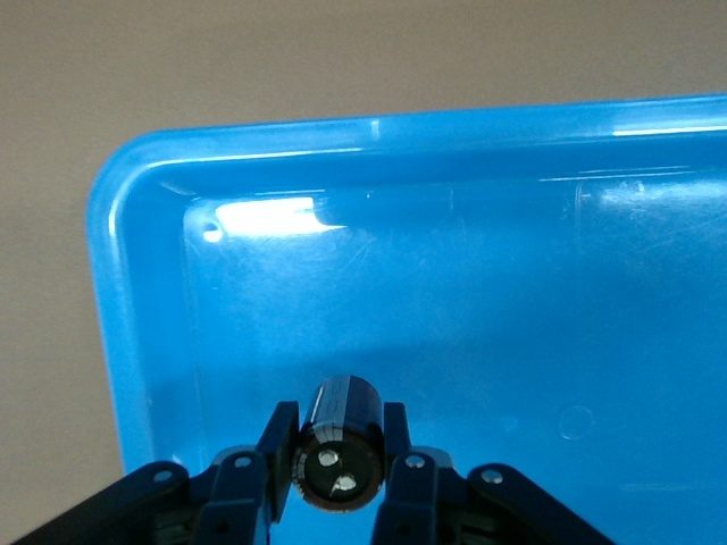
Turn this picture through a half turn: is the shallow blue plastic tray located at [514, 267] then on the left or right of it?

Left

To get the shallow blue plastic tray located at [514, 267] out of the picture by the longest sideways route, do I slide it right or left?

Left

